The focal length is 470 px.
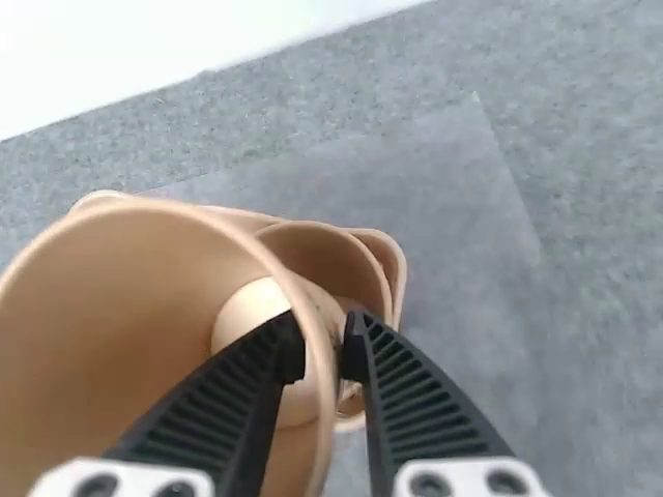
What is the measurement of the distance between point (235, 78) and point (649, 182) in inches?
13.85

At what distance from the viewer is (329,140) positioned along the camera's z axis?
15.49 inches

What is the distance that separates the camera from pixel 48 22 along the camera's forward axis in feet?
1.132

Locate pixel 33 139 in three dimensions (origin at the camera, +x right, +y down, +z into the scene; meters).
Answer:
(-0.281, -0.100, 0.427)

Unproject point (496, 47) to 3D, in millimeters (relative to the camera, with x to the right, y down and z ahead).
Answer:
(135, -176, 409)

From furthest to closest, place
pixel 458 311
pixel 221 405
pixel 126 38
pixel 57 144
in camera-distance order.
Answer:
pixel 57 144 > pixel 126 38 > pixel 458 311 > pixel 221 405

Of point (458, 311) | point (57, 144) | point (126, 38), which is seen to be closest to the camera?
point (458, 311)

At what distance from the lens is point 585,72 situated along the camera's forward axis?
0.390 m

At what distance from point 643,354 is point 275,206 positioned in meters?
0.282

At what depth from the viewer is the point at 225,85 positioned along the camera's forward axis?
426 millimetres

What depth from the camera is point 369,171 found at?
1.242 ft

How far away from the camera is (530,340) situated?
0.319 meters

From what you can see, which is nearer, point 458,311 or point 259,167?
point 458,311

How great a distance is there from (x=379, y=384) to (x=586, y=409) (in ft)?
0.852

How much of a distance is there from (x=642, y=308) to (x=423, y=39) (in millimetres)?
282

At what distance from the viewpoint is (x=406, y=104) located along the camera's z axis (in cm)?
39.8

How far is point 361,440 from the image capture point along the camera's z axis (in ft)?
1.014

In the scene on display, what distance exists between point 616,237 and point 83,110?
458mm

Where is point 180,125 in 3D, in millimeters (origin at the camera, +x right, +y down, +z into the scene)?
(-142, -109, 415)

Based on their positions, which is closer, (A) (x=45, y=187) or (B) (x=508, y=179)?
(B) (x=508, y=179)

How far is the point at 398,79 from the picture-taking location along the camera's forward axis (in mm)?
408

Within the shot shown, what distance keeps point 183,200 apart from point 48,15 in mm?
163

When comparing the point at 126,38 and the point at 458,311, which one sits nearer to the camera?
the point at 458,311
